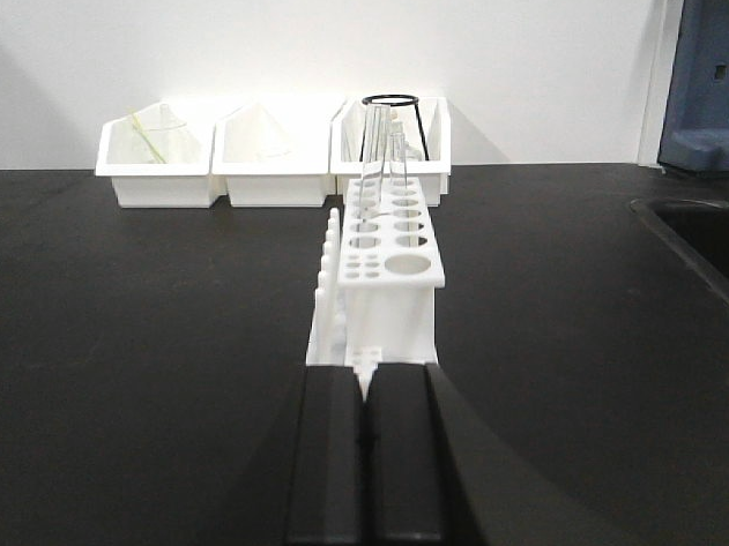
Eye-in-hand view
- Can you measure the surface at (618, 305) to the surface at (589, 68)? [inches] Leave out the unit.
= 19.8
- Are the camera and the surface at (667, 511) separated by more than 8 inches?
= Yes
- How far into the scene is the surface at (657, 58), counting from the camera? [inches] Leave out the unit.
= 33.2
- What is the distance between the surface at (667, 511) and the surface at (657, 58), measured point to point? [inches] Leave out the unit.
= 29.4
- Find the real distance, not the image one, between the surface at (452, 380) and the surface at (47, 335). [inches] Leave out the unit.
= 13.5
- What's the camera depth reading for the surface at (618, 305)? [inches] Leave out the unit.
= 20.1
